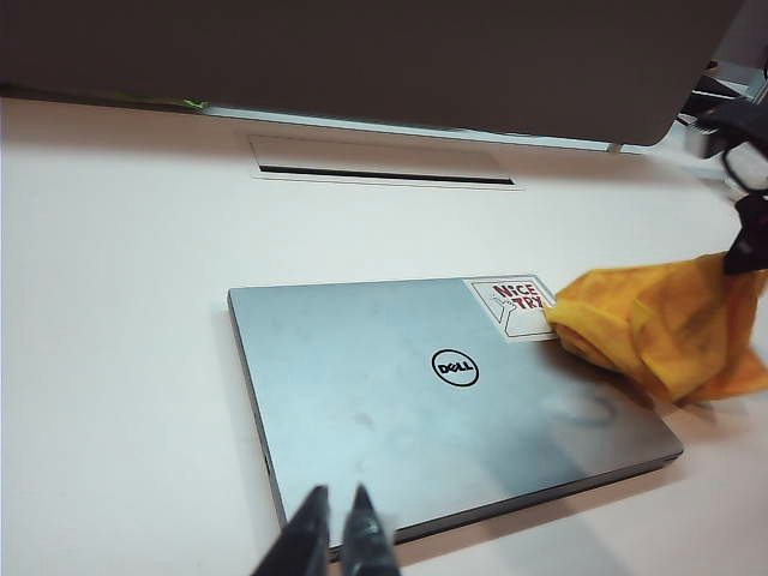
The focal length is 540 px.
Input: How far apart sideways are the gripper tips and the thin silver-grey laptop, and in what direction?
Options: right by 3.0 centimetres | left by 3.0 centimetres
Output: right by 3.0 centimetres
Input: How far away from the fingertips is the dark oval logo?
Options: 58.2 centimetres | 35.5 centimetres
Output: 35.5 centimetres
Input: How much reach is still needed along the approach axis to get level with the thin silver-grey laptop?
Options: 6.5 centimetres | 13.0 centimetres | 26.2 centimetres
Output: 26.2 centimetres
